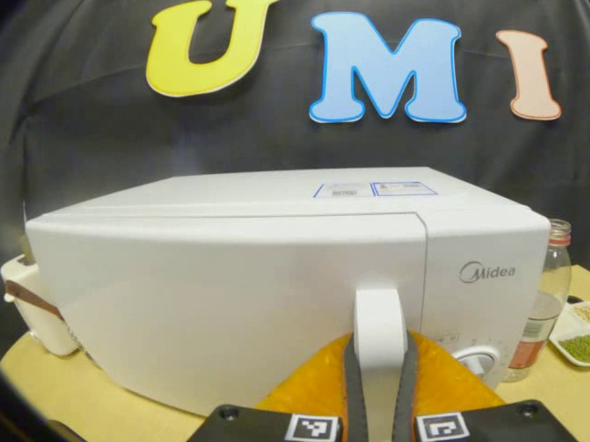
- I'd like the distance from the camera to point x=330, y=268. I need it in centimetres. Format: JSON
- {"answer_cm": 14.8}
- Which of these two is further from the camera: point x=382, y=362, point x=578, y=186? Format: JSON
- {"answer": "point x=578, y=186"}
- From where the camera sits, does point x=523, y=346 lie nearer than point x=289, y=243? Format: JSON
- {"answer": false}
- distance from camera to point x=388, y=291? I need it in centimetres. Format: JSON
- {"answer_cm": 14.3}
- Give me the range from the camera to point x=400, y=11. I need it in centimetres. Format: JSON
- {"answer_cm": 50.8}
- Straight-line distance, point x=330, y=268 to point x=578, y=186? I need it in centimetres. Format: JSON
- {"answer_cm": 83.6}
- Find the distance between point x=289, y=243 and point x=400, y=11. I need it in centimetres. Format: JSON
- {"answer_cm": 73.6}
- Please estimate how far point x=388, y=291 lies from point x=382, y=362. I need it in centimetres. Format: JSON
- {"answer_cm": 4.3}
